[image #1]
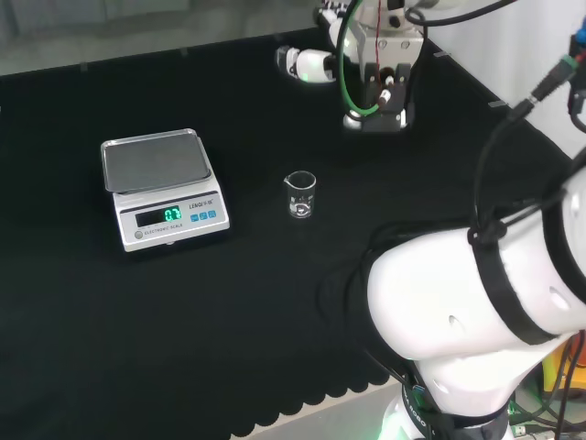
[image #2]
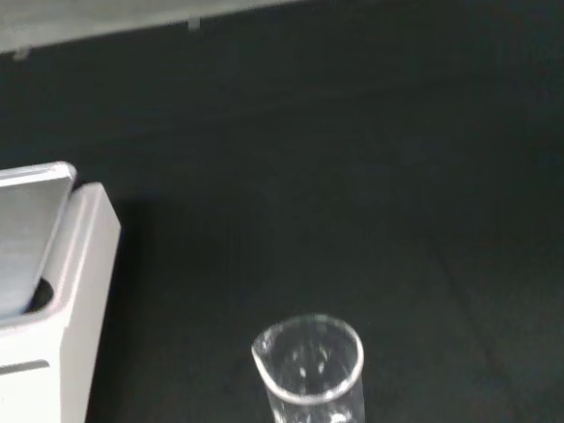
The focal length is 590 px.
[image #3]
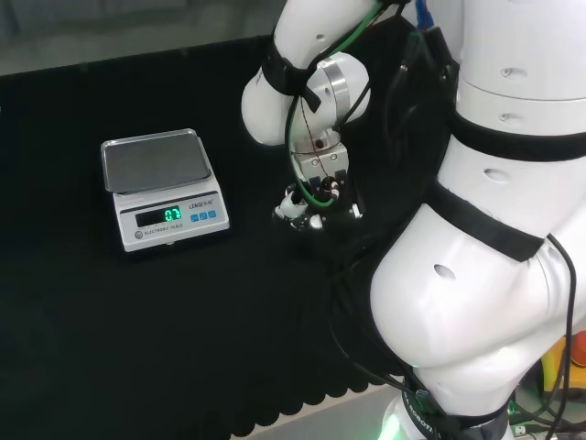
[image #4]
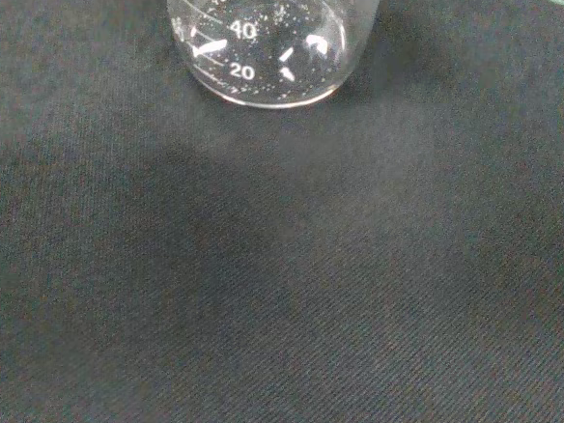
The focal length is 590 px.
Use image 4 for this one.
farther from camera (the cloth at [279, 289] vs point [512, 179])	Point [512, 179].
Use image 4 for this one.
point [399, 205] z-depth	13.9 centimetres.
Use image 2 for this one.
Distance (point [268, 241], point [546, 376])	22.2 centimetres.
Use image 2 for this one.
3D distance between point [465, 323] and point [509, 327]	2.7 centimetres.
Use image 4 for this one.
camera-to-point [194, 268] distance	12.4 centimetres.
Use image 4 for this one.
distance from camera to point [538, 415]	11.7 centimetres.
